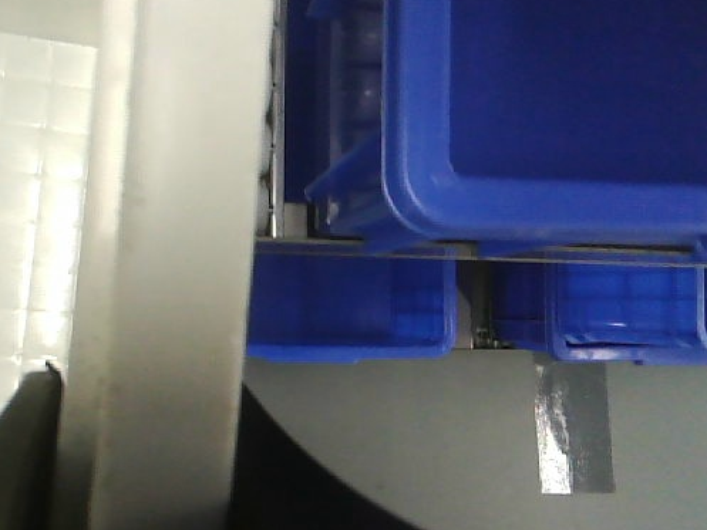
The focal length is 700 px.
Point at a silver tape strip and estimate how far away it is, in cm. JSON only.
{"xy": [575, 428], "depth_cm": 121.2}
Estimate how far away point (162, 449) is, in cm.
8.3
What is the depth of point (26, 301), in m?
0.286
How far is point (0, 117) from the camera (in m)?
0.286
